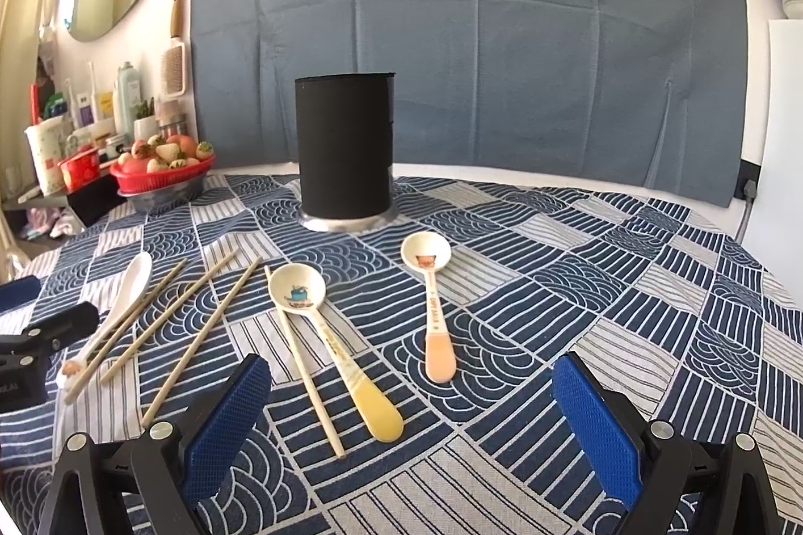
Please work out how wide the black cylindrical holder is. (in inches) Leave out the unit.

3.9

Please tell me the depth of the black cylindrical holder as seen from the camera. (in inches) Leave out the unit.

12.2

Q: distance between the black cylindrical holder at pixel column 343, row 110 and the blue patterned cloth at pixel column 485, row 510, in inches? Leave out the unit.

12.9

